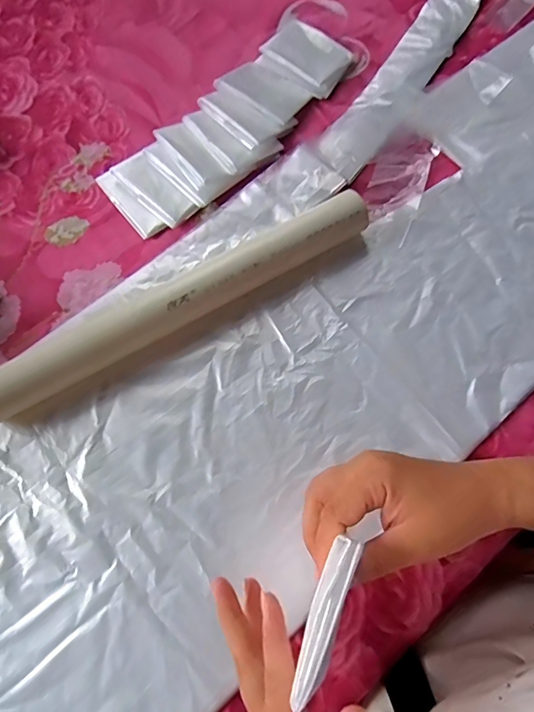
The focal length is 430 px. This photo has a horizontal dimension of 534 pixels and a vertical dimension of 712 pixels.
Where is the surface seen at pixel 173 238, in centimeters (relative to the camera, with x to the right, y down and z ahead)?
(-8.7, -11.1, 40.5)

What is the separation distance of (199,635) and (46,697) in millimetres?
109

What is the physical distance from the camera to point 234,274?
35.5 centimetres

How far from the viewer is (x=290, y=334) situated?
1.230 ft

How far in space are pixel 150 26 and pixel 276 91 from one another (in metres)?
0.180

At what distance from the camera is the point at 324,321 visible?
378 millimetres

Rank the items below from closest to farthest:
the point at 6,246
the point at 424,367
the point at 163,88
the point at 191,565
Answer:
the point at 191,565 → the point at 424,367 → the point at 6,246 → the point at 163,88

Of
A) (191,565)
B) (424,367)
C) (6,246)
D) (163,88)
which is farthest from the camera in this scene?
(163,88)

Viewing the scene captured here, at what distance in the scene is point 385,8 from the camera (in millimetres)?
484

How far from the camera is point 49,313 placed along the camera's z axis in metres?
0.384

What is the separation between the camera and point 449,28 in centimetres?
46.2

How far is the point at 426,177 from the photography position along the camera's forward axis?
1.382 feet

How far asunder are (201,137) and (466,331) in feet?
1.019

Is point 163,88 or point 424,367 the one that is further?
point 163,88

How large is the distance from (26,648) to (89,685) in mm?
52

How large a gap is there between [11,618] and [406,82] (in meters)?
0.594

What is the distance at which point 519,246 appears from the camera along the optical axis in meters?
0.397

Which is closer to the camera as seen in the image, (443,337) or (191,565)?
(191,565)

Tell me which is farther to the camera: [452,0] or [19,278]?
[452,0]

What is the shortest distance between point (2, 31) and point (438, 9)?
48.9 centimetres

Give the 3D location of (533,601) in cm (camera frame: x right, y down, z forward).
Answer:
(20.8, 19.1, 33.6)

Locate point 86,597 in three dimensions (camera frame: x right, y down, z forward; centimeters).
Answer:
(-13.2, 17.6, 31.5)

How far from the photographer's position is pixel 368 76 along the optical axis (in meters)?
0.466
